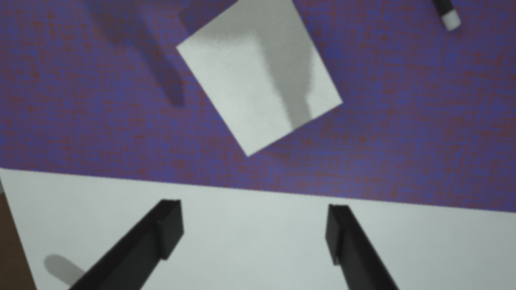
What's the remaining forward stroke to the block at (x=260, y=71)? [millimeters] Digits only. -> 39
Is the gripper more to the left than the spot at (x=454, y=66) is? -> yes
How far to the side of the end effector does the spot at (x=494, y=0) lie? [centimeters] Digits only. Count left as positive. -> -13.8
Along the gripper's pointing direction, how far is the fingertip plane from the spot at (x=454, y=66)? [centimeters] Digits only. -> 7.1
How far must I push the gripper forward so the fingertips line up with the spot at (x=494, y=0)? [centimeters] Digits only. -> 7.0
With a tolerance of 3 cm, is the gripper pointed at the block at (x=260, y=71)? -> no
